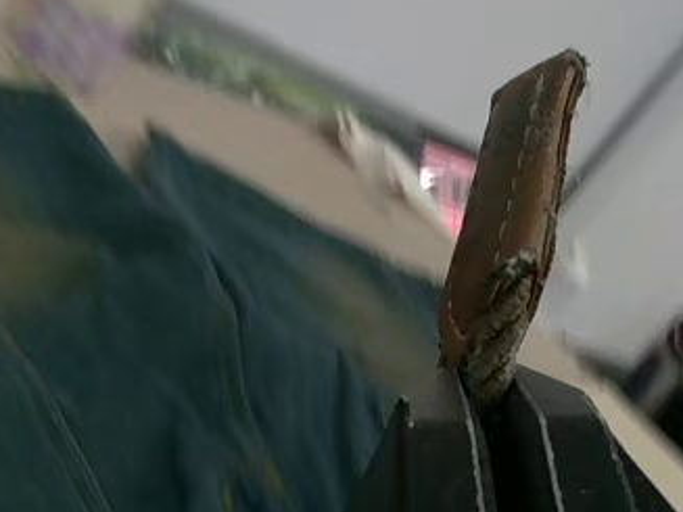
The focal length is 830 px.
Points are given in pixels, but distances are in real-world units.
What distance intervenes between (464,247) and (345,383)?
32.3 cm

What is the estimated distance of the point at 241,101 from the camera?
2.464 feet

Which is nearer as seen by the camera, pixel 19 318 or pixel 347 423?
pixel 19 318

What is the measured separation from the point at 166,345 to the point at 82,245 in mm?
66

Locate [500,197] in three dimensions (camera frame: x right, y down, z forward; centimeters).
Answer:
(1.8, -0.7, 9.3)

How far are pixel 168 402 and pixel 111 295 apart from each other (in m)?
0.061

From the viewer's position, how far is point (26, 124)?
1.444ft

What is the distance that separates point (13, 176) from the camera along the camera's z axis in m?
0.397

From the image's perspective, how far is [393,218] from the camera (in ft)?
2.497

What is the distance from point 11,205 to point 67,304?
6.5cm

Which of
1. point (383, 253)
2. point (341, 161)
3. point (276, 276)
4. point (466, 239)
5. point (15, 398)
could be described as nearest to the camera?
point (466, 239)

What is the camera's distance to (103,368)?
12.51 inches

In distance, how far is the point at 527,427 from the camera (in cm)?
7.7

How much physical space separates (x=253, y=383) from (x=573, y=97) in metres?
0.281

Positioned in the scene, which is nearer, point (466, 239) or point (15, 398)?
point (466, 239)

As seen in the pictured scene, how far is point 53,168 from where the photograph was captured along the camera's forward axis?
421mm

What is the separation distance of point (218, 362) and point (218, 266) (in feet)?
0.230

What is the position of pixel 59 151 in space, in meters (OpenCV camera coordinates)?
(-0.141, -0.051, 0.436)

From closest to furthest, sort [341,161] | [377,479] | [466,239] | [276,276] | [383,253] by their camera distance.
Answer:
[377,479]
[466,239]
[276,276]
[383,253]
[341,161]

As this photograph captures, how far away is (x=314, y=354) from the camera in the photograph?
41.6 centimetres

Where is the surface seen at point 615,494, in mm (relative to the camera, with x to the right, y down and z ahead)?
(23, 20, 67)

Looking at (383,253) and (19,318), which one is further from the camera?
(383,253)

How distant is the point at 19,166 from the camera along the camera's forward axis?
40.7 centimetres
